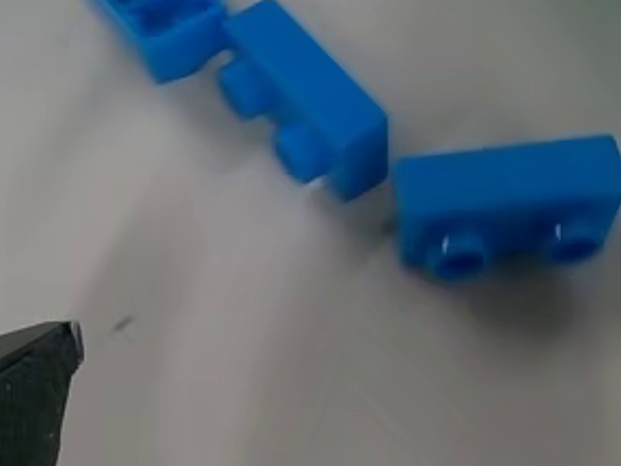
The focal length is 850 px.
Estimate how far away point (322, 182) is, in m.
0.143
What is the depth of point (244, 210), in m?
0.143
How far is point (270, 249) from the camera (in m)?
0.139
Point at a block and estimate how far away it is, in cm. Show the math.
Location: (544, 201)
Edges: (505, 148), (518, 255)
Apparent span = sqrt((518 - 505)^2 + (255 - 148)^2) = 108 px
True span ≈ 1.6 cm
Depth = focal length * true span / apparent span = 850 * 1.6 / 108 = 12.6 cm
